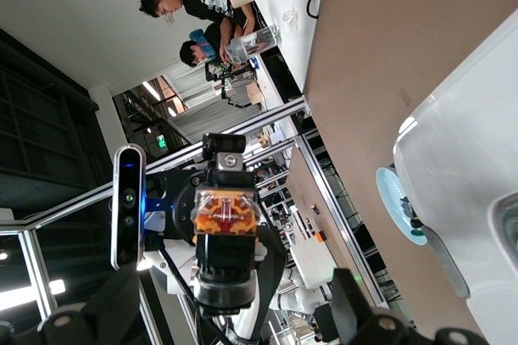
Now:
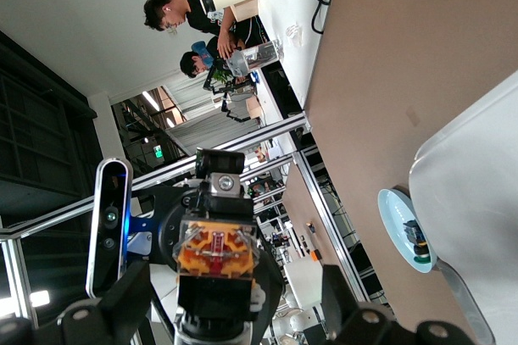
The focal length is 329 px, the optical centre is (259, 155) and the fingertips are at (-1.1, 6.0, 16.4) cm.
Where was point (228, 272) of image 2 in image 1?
[235, 230]
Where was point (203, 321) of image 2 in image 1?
[217, 270]
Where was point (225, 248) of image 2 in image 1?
[233, 211]
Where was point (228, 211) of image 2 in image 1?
[233, 182]
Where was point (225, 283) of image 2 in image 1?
[233, 239]
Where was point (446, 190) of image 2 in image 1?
[423, 161]
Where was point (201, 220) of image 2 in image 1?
[212, 189]
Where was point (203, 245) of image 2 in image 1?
[215, 209]
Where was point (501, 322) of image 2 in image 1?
[473, 274]
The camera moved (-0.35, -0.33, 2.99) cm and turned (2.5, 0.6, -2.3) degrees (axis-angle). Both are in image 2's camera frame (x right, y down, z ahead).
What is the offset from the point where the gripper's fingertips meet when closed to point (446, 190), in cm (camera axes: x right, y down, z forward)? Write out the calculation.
In image 1: (423, 161)
Lens distortion: small
With the camera's turn undone = (423, 161) rotated by (-2.5, -0.6, 2.3) degrees = (418, 182)
Disparity in x = 418 - 446 = -28 px
Pixels from centre = 418 - 259 = 159 px
Depth = (focal length * move right - pixels from centre * move ahead) / disparity = (329 * (-0.35) - 159 * 2.99) / (-28) = (-115.15 - 475.41) / (-28) = -590.56 / (-28) = 21.1 cm
Right of the camera = (x - centre x) * depth / focal length = (446 - 259) * 21.1 / 329 = 12.0 cm
Down from the camera = (y - centre y) * depth / focal length = (190 - 155) * 21.1 / 329 = 2.2 cm
Offset = (right, down, depth) - fingertips = (12.0, 2.2, 21.1) - (-1.1, 6.0, 16.4) = (13.1, -3.8, 4.7) cm
Between the fingers? no
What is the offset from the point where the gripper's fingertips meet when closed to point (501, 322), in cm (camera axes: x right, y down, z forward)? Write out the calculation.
In image 1: (473, 274)
Lens distortion: small
With the camera's turn undone = (473, 274) rotated by (-2.5, -0.6, 2.3) degrees = (467, 298)
Disparity in x = 467 - 501 = -34 px
Pixels from centre = 467 - 259 = 208 px
Depth = (focal length * move right - pixels from centre * move ahead) / disparity = (329 * (-0.35) - 208 * 2.99) / (-34) = (-115.15 - 621.92) / (-34) = -737.07 / (-34) = 21.7 cm
Right of the camera ≈ 16.1 cm
Down from the camera ≈ 11.1 cm
Offset = (right, down, depth) - fingertips = (16.1, 11.1, 21.7) - (-1.1, 6.0, 16.4) = (17.2, 5.1, 5.3) cm
Between the fingers? no
